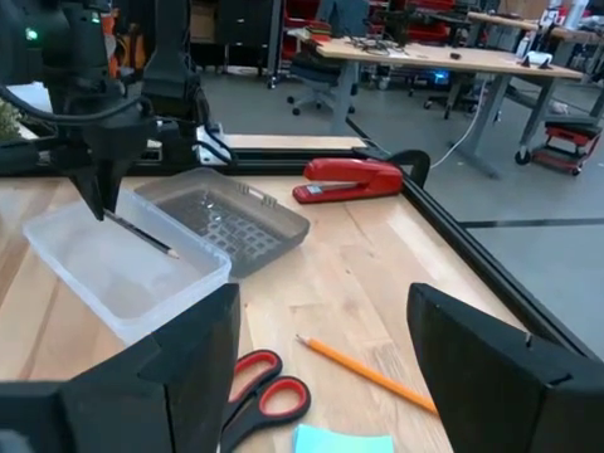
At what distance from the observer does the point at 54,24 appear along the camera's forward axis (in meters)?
0.30

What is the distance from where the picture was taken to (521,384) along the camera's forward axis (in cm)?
6.4

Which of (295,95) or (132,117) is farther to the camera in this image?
(295,95)

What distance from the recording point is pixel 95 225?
49.2 centimetres

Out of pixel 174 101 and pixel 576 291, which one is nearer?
pixel 174 101

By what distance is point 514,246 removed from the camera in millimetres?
2264

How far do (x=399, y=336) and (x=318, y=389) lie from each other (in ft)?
0.36

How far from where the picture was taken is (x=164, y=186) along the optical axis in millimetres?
577

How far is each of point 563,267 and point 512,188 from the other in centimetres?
91.7

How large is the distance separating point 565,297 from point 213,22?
3883mm

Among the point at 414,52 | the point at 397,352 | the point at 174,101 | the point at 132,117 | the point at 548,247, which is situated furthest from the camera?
the point at 414,52

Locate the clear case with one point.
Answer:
(125, 272)

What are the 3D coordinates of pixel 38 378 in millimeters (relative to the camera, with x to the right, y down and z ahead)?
(-215, 124, 318)

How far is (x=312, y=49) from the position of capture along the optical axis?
8.467ft

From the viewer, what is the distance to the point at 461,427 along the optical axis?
8.2cm

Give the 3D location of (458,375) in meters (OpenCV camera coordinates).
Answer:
(0.031, 0.030, 0.082)

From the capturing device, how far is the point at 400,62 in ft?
7.83

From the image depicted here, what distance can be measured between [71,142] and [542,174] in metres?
3.55
